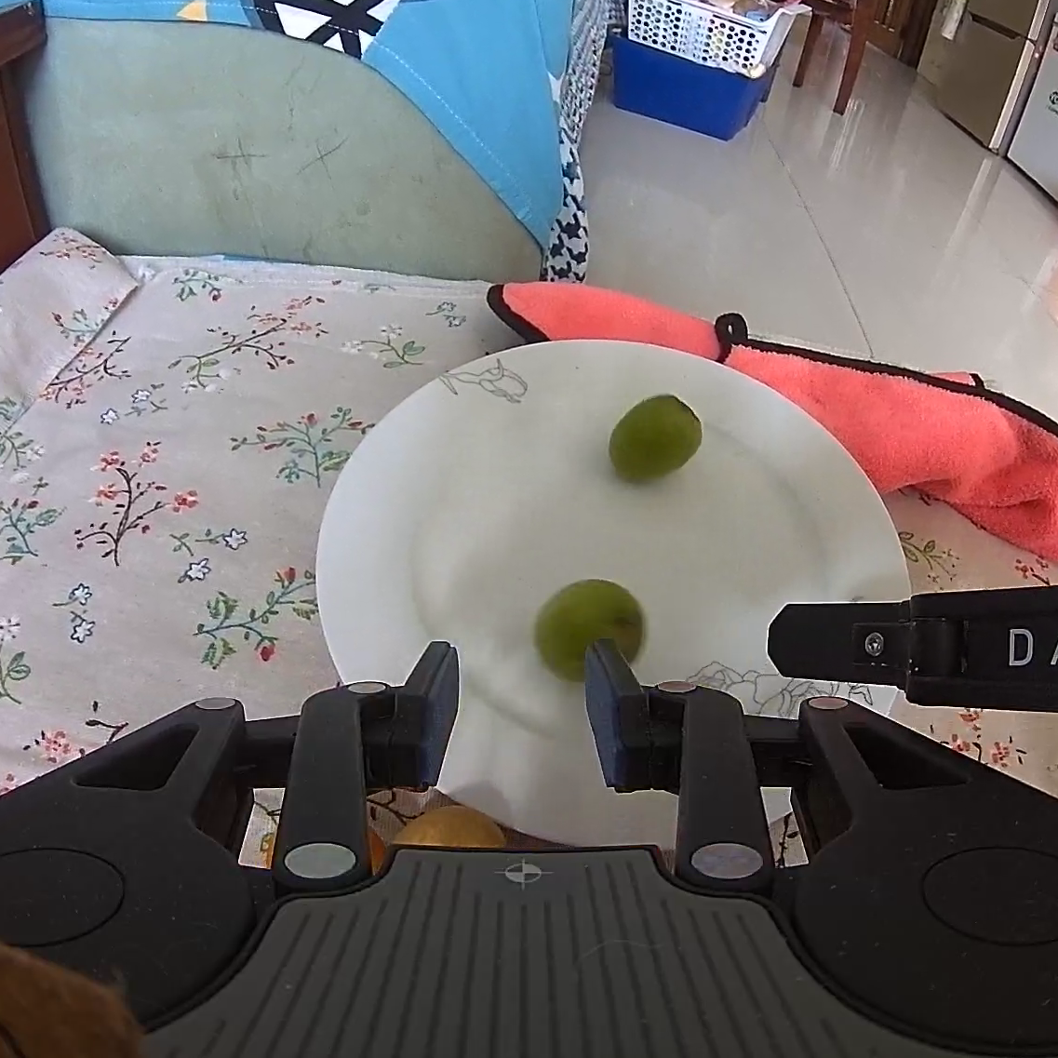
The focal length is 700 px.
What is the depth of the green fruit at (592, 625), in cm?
21.6
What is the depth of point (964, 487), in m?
0.267
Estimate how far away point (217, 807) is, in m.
0.074
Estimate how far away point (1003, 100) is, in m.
2.014
